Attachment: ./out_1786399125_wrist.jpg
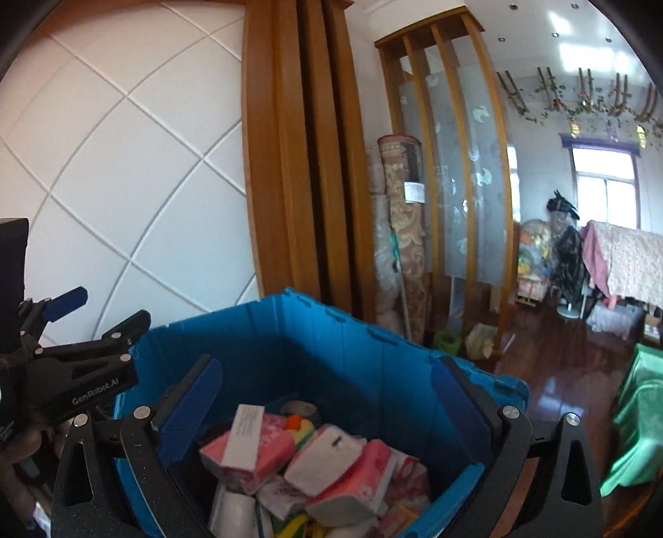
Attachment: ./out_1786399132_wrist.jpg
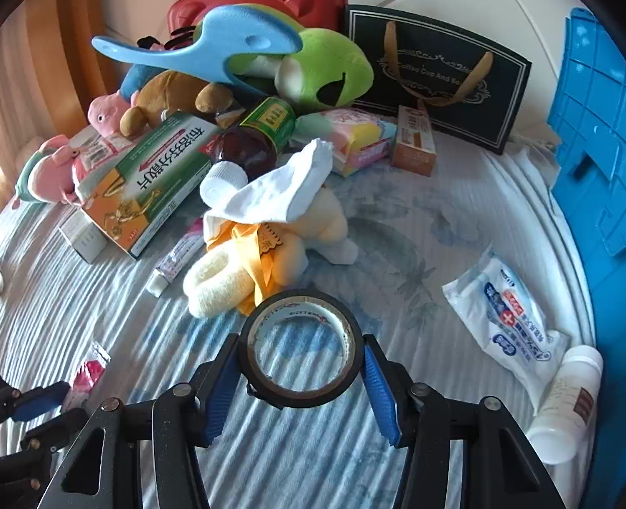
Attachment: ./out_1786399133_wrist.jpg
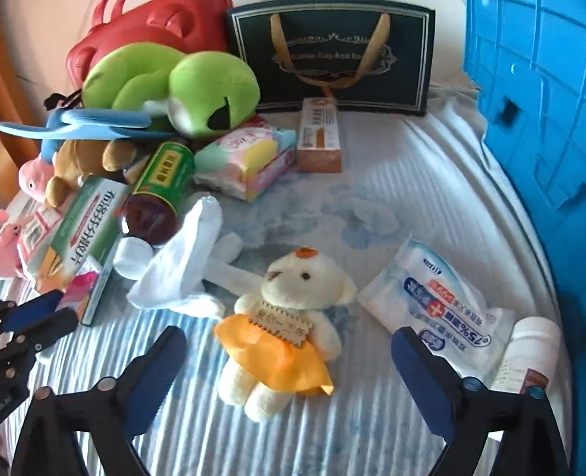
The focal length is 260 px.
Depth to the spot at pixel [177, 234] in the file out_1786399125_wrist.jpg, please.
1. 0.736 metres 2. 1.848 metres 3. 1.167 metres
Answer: 1
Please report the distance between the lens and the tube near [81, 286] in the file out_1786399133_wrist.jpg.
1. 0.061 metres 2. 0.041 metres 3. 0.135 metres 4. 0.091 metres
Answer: 3
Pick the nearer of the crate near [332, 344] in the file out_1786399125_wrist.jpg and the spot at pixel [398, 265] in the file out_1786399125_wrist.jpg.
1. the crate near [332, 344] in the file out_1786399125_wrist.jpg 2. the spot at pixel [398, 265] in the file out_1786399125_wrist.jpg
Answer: 1
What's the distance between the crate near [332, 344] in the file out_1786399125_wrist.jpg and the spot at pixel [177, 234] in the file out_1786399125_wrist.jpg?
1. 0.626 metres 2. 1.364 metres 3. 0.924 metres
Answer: 1
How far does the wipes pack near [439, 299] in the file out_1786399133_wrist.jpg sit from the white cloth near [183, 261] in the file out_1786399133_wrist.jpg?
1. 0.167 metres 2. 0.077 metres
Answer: 1
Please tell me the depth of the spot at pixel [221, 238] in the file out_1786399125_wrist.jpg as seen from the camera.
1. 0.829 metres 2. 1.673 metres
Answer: 1
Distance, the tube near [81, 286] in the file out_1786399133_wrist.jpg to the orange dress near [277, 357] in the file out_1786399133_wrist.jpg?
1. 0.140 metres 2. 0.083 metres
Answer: 1
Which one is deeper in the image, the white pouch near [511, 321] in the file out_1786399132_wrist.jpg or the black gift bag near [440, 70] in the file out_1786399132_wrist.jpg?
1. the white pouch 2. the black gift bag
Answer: 2
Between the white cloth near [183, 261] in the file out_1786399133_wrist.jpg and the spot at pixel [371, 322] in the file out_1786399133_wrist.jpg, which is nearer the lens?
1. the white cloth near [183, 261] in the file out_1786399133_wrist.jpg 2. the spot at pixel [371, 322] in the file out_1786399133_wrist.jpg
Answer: 1
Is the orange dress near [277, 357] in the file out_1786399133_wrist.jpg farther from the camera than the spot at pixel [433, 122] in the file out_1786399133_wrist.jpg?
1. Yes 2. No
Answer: 2
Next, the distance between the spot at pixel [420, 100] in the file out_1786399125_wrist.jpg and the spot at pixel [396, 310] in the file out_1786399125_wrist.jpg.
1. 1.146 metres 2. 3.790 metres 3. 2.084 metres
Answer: 1
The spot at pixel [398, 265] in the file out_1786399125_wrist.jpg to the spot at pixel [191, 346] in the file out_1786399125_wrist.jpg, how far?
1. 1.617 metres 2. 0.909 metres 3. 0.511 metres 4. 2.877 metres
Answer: 2
